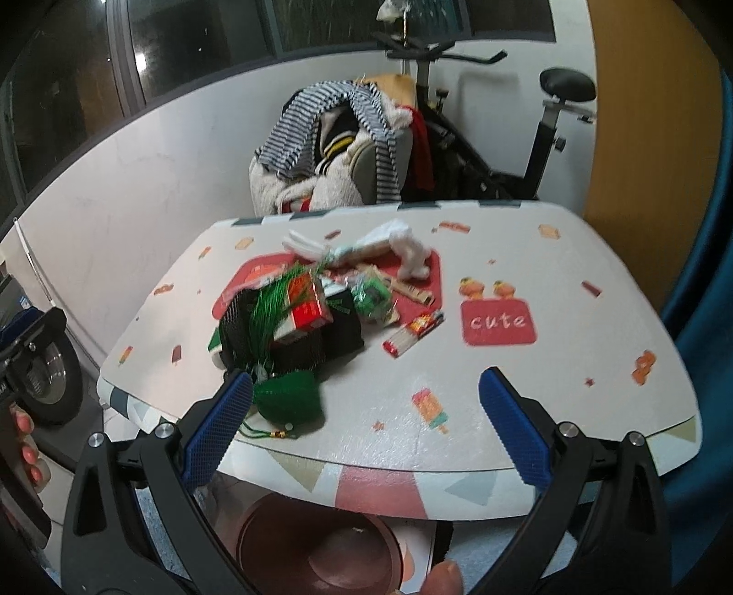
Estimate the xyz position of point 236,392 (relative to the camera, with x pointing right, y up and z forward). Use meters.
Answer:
(-0.050, -0.038, 0.096)

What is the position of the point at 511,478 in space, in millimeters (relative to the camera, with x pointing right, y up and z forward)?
(130, -166, 189)

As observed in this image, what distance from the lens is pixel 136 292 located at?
967mm

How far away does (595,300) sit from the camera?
308 millimetres

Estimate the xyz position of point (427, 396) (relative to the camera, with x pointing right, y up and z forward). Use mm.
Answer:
(62, -105, 272)

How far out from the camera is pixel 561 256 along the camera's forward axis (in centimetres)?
39.2

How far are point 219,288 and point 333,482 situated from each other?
0.410m

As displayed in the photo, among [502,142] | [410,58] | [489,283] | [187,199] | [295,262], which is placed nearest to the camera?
[489,283]

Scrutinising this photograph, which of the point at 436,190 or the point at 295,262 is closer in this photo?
the point at 295,262

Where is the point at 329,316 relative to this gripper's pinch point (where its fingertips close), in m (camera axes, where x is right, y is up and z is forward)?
(-0.038, 0.014, 0.148)

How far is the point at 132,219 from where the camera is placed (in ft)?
2.739

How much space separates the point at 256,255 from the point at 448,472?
51.8cm

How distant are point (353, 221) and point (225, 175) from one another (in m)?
0.798

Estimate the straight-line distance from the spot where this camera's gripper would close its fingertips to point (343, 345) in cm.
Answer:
18.9

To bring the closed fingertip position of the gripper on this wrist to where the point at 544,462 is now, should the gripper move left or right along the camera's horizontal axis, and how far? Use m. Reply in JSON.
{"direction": "right", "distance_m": 0.049}

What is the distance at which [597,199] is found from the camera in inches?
17.26

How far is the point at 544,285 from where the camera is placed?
35.2 centimetres

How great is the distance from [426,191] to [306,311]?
0.905 m

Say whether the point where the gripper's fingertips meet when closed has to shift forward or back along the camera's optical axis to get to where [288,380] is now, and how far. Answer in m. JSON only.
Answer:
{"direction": "forward", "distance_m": 0.138}

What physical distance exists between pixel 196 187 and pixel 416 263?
105.3 cm

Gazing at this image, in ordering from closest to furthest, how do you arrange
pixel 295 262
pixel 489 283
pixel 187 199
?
pixel 489 283
pixel 295 262
pixel 187 199

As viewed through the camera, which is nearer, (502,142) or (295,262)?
(295,262)

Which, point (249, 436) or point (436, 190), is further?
point (436, 190)

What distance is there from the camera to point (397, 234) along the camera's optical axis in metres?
0.361

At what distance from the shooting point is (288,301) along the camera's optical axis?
0.936 feet

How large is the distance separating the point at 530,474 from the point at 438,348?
0.255 m

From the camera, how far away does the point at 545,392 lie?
24.0cm
